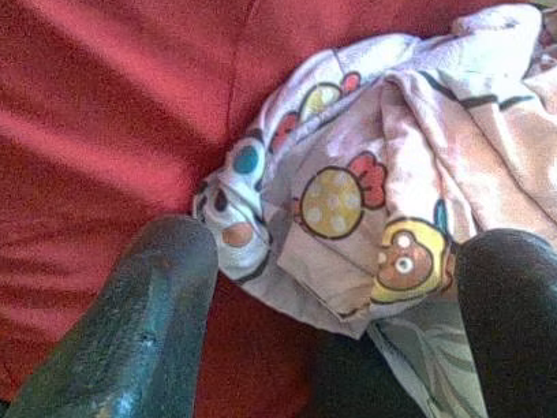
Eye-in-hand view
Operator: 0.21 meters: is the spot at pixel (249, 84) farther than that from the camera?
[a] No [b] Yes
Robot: [b] Yes
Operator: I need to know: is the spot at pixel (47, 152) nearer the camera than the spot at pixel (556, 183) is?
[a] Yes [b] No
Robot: [a] Yes
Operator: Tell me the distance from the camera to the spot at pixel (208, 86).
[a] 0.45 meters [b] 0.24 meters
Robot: [a] 0.45 meters
